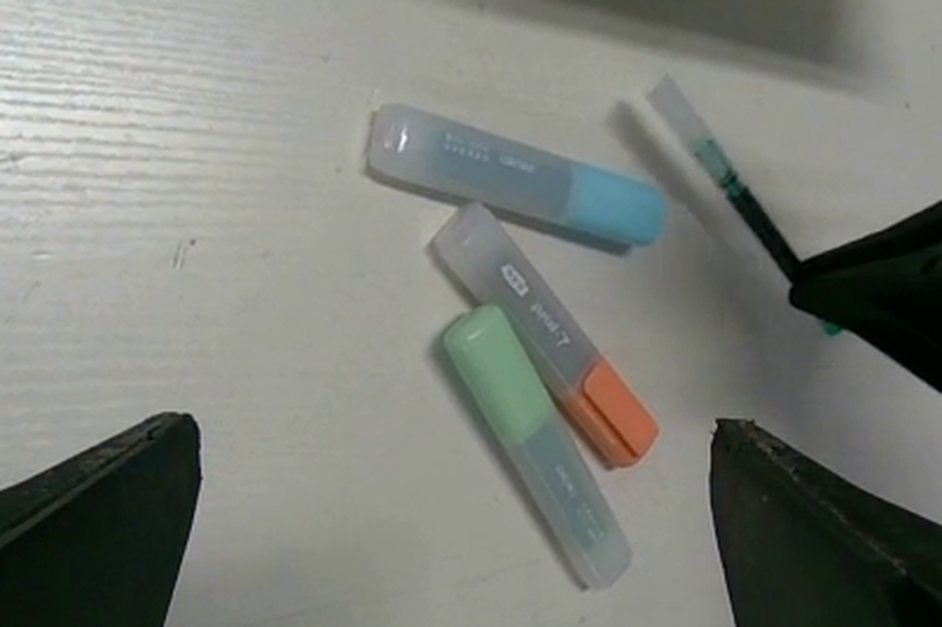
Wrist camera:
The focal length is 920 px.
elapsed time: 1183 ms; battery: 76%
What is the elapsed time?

1183 ms

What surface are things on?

They are on a pale, whitish surface with a faint wood-like grain.

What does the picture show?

Three highlighters with blue, orange and green caps lie on a pale surface between dark gripper jaws, while another dark gripper at the right holds a thin pen-like object.

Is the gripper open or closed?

The gripper at the bottom of the view is open.

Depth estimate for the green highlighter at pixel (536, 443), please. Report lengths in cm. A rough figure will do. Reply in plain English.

The depth is 32 cm.

